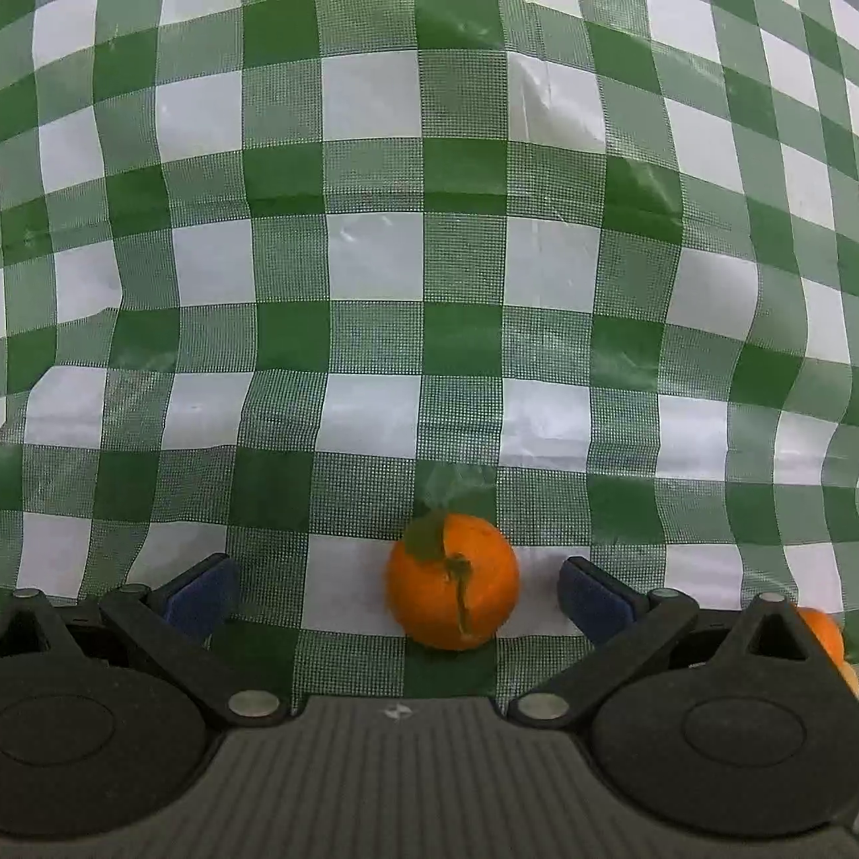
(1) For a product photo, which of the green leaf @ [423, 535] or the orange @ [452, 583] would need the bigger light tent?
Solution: the orange
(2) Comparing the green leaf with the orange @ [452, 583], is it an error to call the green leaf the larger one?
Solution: yes
